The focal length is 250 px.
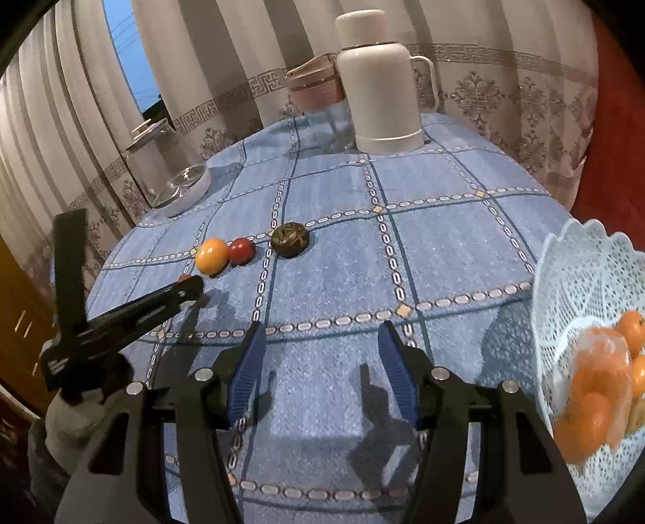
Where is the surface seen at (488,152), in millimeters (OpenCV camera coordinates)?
(267, -175, 295)

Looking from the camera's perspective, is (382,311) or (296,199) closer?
(382,311)

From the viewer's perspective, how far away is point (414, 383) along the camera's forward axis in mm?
72

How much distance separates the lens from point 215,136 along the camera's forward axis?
0.55 metres

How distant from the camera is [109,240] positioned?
0.70 meters

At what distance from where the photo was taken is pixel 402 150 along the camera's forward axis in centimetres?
35.1

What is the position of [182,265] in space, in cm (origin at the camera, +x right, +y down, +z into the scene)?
(-19.2, 0.2, 30.9)

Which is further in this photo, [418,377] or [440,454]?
[418,377]

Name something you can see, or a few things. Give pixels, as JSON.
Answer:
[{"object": "white lace basket", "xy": [573, 282]}, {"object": "orange bag", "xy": [601, 363]}]

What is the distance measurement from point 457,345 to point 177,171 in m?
0.61

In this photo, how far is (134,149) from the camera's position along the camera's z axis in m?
0.34

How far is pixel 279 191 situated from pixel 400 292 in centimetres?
24.1

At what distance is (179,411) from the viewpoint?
2.19 inches

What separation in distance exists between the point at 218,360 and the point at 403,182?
0.924 ft

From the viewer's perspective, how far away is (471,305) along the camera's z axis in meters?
0.16

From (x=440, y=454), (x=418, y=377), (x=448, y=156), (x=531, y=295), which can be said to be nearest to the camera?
(x=440, y=454)

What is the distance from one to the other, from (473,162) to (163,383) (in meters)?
0.46

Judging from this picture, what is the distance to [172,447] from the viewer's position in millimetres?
136
